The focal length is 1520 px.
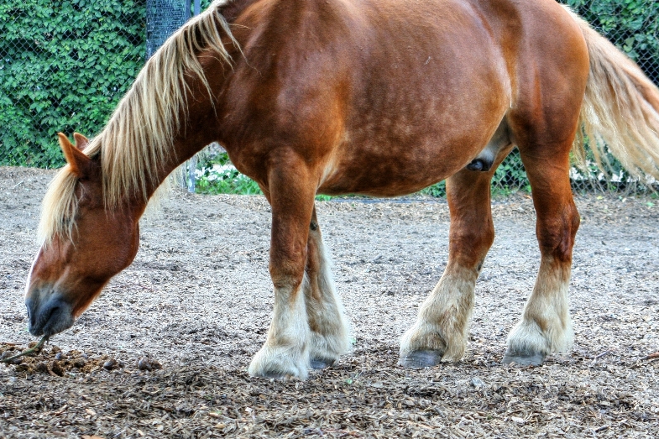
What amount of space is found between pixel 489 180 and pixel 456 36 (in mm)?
1450

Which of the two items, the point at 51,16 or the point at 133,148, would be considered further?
the point at 51,16

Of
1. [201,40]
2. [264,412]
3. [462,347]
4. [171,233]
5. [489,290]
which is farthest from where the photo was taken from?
[171,233]

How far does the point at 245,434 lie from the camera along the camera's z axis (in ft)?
17.4

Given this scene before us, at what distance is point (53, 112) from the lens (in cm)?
1963

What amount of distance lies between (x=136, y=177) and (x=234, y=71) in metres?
0.65

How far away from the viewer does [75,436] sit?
17.1 ft

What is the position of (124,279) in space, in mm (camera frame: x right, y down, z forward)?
(-1574, 458, 11672)

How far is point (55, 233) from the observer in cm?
678

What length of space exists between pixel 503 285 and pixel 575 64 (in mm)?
4020

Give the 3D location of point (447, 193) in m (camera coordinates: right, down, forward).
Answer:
(0.69, -0.15, 8.88)

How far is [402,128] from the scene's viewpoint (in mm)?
7132

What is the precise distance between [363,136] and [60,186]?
1.40m

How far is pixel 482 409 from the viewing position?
633cm

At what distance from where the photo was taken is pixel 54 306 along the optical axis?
267 inches

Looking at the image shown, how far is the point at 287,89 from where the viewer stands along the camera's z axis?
653 cm

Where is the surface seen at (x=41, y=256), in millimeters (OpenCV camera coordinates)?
(-1289, 165, 6796)

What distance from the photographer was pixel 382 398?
6489mm

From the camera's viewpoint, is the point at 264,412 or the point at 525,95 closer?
the point at 264,412

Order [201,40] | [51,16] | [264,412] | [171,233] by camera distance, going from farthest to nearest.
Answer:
[51,16]
[171,233]
[201,40]
[264,412]

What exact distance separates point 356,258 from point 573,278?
2173 millimetres

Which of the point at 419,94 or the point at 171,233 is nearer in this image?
the point at 419,94

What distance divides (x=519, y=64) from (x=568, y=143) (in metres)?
0.57
